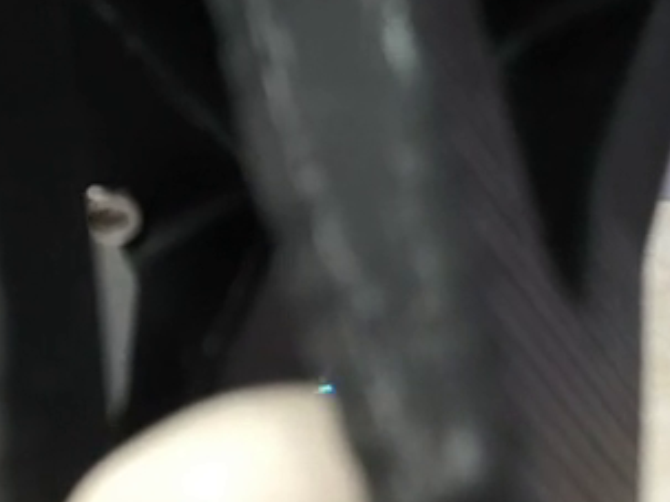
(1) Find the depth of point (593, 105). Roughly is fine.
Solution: 76 mm
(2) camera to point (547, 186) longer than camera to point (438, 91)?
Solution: Yes
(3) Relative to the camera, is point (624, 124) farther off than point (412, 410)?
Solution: Yes
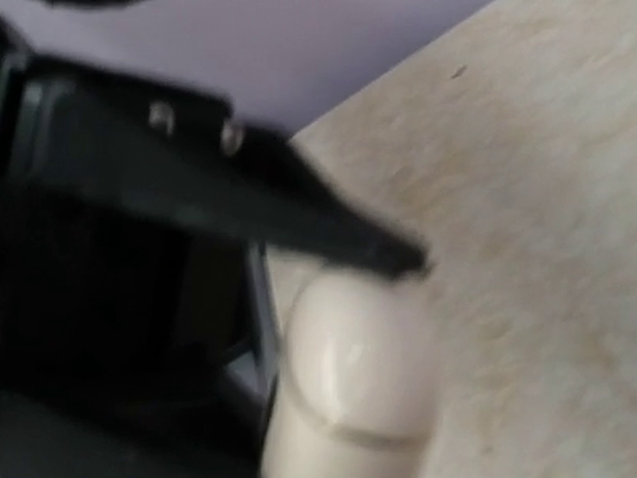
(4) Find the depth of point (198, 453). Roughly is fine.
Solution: 157 mm
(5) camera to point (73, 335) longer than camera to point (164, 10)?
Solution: No
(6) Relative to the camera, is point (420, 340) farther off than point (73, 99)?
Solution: No
